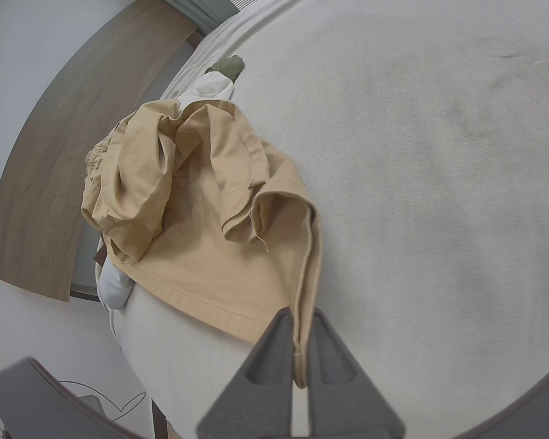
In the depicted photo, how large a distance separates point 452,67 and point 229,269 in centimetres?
24.9

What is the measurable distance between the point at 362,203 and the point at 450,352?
0.102m

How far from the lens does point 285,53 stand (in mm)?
237

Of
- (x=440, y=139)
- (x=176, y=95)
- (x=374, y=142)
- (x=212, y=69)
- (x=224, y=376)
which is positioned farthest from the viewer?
(x=176, y=95)

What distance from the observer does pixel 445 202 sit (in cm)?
8.6

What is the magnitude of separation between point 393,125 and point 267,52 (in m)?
0.293

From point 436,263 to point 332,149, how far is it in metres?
0.109

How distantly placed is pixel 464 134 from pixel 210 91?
0.345m

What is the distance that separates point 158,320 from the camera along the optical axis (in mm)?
238

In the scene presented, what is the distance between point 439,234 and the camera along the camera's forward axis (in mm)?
86

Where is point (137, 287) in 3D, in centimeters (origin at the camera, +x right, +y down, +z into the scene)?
(-24.9, 12.4, 31.1)

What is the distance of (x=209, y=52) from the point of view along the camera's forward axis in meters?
0.539

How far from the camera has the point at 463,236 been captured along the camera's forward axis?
0.077 metres

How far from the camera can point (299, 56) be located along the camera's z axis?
213 mm

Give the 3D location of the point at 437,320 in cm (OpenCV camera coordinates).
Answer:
(8.2, 5.5, 7.5)

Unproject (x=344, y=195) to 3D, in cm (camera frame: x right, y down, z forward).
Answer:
(4.8, -1.6, 12.9)

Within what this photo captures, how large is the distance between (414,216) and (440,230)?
0.056 ft

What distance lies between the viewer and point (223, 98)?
0.925 ft

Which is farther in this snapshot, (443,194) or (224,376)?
(224,376)

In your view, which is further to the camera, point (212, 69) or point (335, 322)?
point (212, 69)

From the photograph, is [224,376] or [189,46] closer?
[224,376]

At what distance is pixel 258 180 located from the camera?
0.411 ft

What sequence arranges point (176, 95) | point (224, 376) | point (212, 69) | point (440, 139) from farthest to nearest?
point (176, 95) → point (212, 69) → point (224, 376) → point (440, 139)
